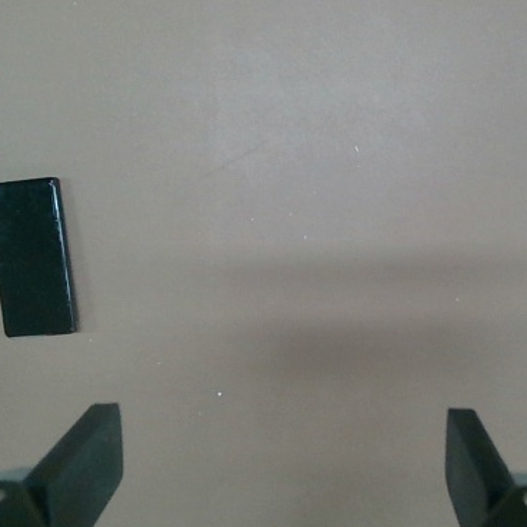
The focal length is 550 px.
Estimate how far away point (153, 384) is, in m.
0.564
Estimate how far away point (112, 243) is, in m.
0.551
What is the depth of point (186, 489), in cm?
57.3
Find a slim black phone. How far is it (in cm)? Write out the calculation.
Pixel: (23, 209)
Edge pixels: (21, 181), (41, 335)
Apparent size = sqrt((41 - 21)^2 + (335 - 181)^2) = 155 px
Real size ≈ 15.5 cm
Depth = focal length * real size / apparent size = 550 * 15.5 / 155 = 55.0 cm
